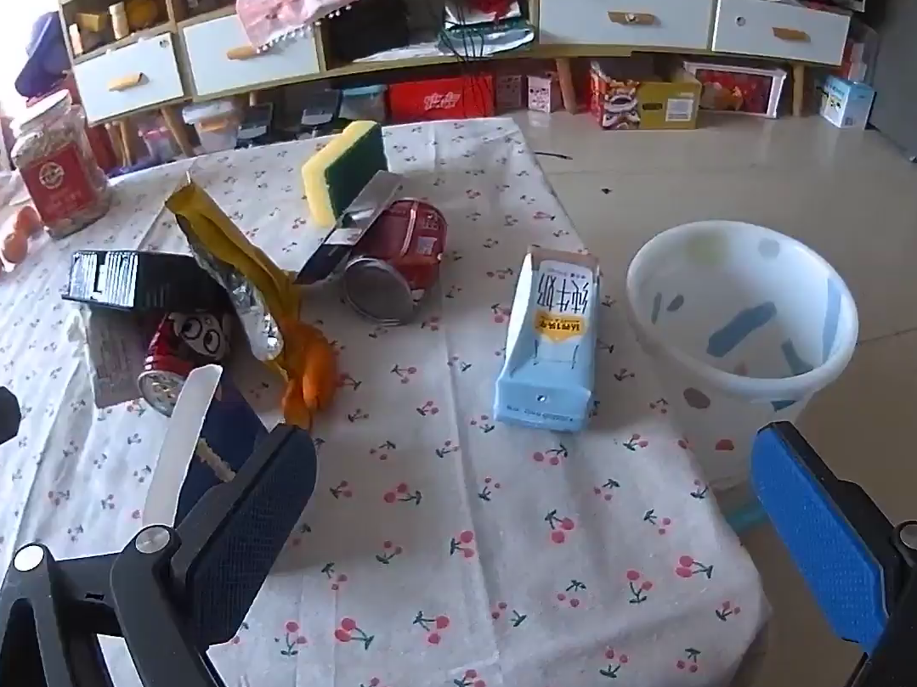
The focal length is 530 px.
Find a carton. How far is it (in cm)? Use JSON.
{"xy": [543, 387], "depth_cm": 25.2}
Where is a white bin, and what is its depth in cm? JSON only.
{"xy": [746, 323], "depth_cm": 49.5}
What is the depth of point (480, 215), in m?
0.432
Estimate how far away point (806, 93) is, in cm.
150.2
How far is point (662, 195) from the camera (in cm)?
108.1
